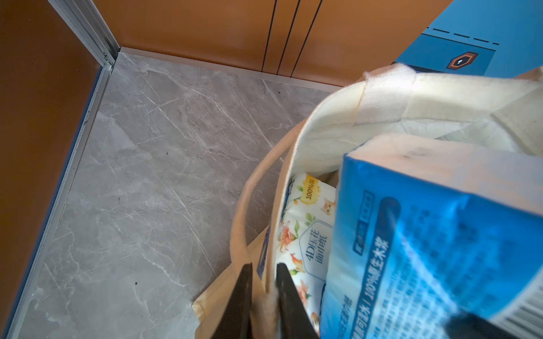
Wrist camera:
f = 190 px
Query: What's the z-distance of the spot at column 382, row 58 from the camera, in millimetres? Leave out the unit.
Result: 401
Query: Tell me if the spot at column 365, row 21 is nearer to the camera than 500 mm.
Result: Yes.
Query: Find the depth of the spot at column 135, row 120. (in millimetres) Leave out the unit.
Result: 361
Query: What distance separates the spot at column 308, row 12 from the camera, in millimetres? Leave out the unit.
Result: 329
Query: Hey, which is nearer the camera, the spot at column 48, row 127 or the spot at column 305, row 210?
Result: spot at column 305, row 210
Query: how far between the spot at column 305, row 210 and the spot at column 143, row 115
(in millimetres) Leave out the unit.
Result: 357
